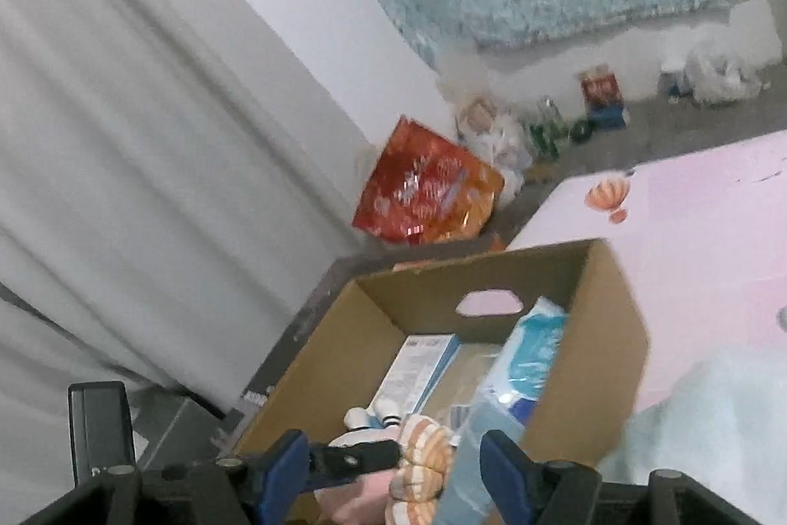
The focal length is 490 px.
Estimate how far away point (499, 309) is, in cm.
47.1
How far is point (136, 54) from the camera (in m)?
1.273
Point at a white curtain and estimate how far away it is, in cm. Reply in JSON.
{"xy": [57, 188], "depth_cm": 111.0}
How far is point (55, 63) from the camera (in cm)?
107.5
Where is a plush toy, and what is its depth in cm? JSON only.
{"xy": [365, 497], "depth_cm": 38.0}
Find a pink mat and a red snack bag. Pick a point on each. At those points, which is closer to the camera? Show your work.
Pink mat: at (746, 240), depth: about 38.4 cm
Red snack bag: at (425, 194), depth: about 162.5 cm
Depths: 38.4 < 162.5
Closer to the camera: pink mat
